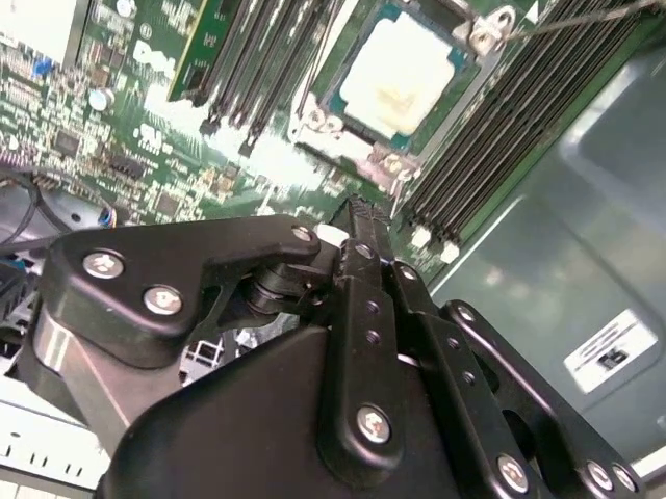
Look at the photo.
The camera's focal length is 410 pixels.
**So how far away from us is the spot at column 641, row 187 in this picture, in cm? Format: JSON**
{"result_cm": 16.3}

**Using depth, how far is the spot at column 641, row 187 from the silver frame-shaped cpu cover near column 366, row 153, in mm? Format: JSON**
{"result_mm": 119}

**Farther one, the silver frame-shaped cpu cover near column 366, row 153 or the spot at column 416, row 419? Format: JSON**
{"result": "silver frame-shaped cpu cover near column 366, row 153"}

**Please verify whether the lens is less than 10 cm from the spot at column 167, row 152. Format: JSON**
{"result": false}

